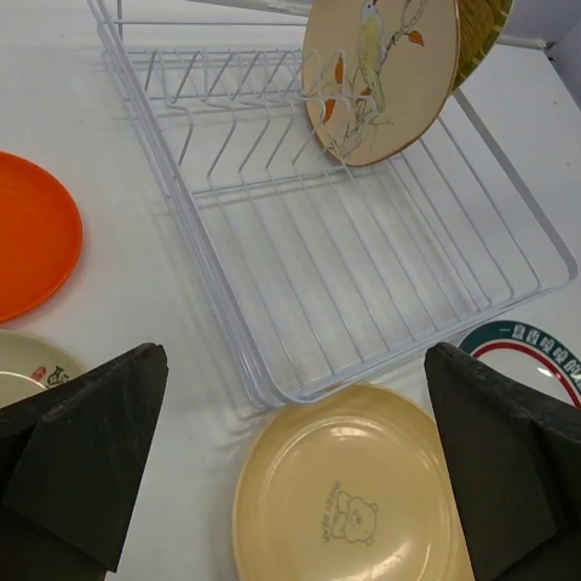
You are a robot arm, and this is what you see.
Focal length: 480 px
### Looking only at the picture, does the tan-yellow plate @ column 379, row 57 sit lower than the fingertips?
No

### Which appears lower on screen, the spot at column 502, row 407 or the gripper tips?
The spot at column 502, row 407

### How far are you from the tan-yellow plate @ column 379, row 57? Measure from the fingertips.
Approximately 15.1 in

